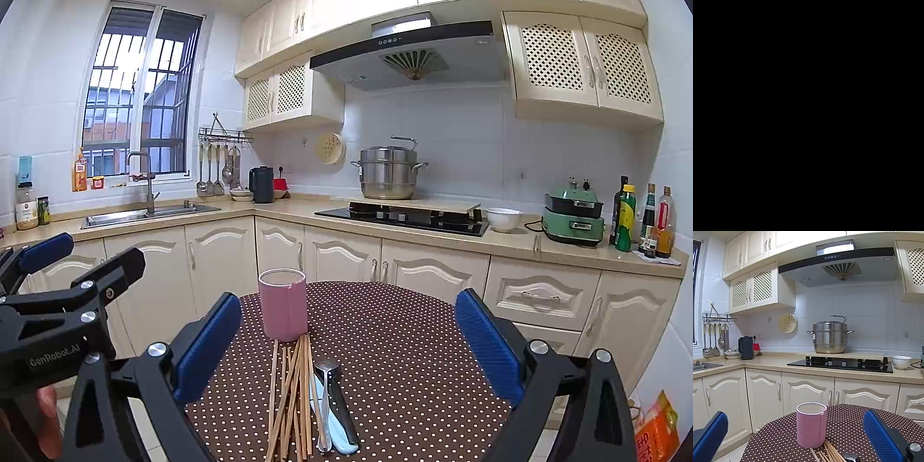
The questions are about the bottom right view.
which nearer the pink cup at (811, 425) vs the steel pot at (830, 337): The pink cup
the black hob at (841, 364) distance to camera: 43.8 inches
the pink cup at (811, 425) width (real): 3.1 inches
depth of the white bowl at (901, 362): 36.4 inches
